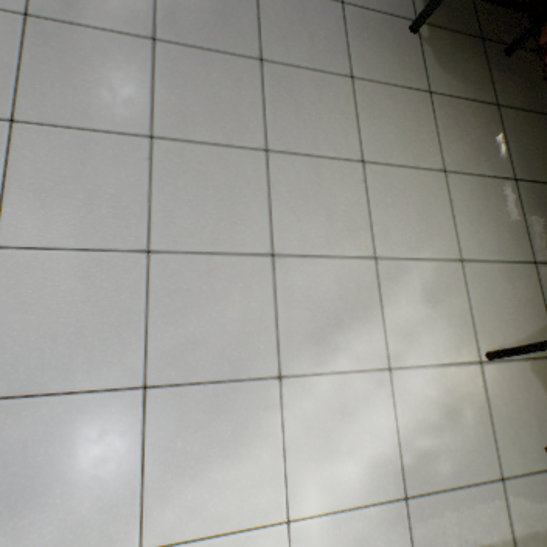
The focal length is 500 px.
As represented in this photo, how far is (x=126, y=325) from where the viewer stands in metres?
1.89

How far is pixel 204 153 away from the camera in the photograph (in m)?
2.16

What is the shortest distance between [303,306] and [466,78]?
5.94 feet

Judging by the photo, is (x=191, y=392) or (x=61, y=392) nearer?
(x=61, y=392)

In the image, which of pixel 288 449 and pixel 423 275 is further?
pixel 423 275

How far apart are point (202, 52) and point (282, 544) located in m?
2.07

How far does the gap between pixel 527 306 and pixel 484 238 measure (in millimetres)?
417

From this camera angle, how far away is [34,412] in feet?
5.73

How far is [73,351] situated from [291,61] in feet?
5.43

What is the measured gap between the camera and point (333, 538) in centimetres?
192

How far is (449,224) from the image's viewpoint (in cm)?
247

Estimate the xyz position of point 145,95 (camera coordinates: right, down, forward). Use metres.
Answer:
(-0.54, -0.77, 2.14)

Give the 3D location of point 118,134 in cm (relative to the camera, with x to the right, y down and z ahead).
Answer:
(-62, -58, 206)

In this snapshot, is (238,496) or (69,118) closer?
(238,496)

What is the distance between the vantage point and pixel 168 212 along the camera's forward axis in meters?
2.04

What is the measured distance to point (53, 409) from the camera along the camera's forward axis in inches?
69.4

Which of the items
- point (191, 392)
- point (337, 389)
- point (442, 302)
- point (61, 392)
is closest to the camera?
point (61, 392)

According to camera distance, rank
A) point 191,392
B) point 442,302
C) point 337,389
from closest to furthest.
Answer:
point 191,392 < point 337,389 < point 442,302

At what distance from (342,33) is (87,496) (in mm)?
2393

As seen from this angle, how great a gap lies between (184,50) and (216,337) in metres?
1.32

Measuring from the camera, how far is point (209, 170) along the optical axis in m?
2.14

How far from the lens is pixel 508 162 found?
2731 mm

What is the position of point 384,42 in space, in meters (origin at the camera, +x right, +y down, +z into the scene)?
(0.64, -1.32, 2.67)
